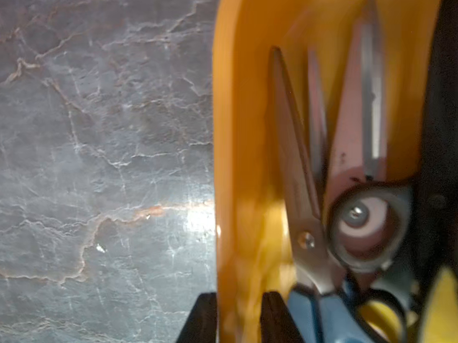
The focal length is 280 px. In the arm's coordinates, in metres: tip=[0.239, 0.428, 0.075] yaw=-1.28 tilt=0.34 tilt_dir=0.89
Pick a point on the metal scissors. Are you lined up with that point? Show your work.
Metal scissors: pixel (333, 329)
Going straight down, the gripper lands at: (237, 311)
Offset right in the image ≈ 0.035 m
Offset up in the image ≈ -0.021 m
Image right, in the arm's axes = (cos(yaw), sin(yaw)) = (cos(-1.28), sin(-1.28)) = (0.287, -0.958)
Image up, in the arm's axes = (-sin(yaw), cos(yaw)) = (0.958, 0.287)
Move = offset right × image right + offset up × image up = 0.035 × (0.287, -0.958) + (-0.021) × (0.958, 0.287) = (-0.010, -0.040) m
Goal = tip + move = (0.239, 0.428) + (-0.010, -0.040) = (0.229, 0.388) m
Distance to move = √((-0.010)² + (-0.040)²) = 0.041 m
Lined up (within 0.02 m)? 0.041 ≥ 0.02, so no
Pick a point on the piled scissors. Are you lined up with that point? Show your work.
Piled scissors: pixel (406, 294)
Going straight down, the gripper lands at: (237, 311)
Offset right in the image ≈ 0.066 m
Offset up in the image ≈ -0.010 m (as if seen from straight overhead; perspective puts the point's pixel above the landing spot)
Image right, in the arm's axes = (cos(yaw), sin(yaw)) = (cos(-1.28), sin(-1.28)) = (0.287, -0.958)
Image up, in the arm's axes = (-sin(yaw), cos(yaw)) = (0.958, 0.287)
Move = offset right × image right + offset up × image up = 0.066 × (0.287, -0.958) + (-0.010) × (0.958, 0.287) = (0.009, -0.066) m
Goal = tip + move = (0.239, 0.428) + (0.009, -0.066) = (0.248, 0.362) m
Distance to move = √(0.009² + (-0.066)²) = 0.067 m
Lined up (within 0.02 m)? 0.067 ≥ 0.02, so no
